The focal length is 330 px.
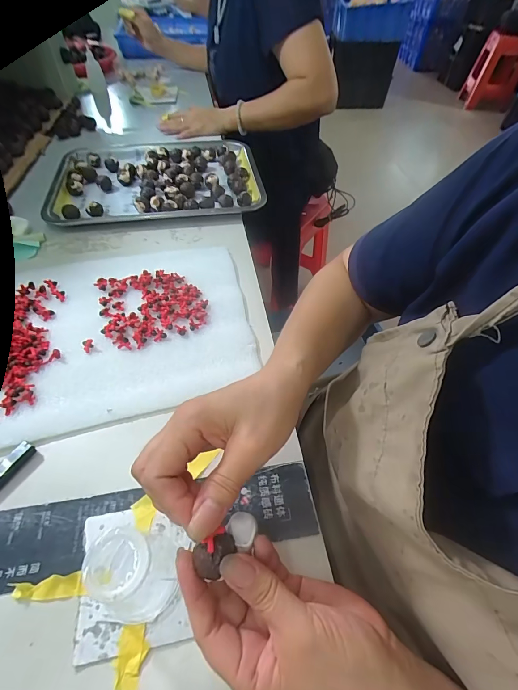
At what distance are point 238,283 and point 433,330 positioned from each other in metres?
0.280

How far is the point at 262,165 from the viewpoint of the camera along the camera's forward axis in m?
0.875

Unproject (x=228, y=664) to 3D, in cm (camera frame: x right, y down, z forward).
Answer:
(-1.6, 17.2, 18.0)

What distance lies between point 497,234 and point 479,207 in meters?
0.023

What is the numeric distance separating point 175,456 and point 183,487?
1.9 cm

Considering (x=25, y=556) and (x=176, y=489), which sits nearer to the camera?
(x=176, y=489)

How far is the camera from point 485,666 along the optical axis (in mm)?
178

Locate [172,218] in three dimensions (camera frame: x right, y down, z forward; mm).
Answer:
(-137, -200, 528)

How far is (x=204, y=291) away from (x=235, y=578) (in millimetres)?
320

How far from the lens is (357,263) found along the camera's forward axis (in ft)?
1.054

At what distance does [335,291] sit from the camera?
0.328m

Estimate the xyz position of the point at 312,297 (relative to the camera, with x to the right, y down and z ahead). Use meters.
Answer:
(0.052, -0.046, 0.321)

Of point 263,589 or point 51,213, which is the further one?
point 51,213

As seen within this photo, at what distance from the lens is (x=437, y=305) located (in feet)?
0.741

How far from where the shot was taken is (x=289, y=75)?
27.27 inches

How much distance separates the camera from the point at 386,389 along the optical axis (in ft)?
0.740

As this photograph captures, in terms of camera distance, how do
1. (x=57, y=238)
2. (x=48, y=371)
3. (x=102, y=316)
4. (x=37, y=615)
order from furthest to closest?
(x=57, y=238) → (x=102, y=316) → (x=48, y=371) → (x=37, y=615)

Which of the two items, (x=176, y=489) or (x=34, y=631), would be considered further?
(x=34, y=631)

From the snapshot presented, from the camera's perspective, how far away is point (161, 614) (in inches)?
9.23

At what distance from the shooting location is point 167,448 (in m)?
0.194

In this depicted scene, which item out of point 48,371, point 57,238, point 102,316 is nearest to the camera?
point 48,371

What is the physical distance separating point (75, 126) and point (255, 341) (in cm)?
71.5

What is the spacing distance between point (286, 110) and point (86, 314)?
0.591 metres
